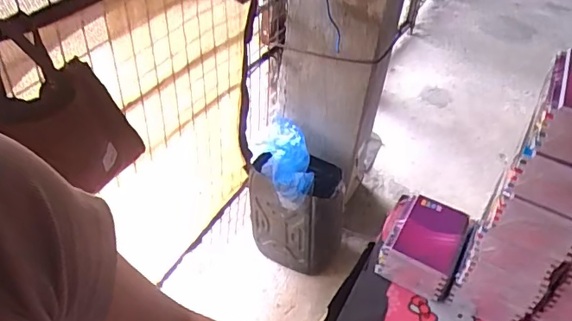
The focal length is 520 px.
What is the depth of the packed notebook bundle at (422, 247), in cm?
74.8
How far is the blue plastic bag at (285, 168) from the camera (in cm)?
162.2
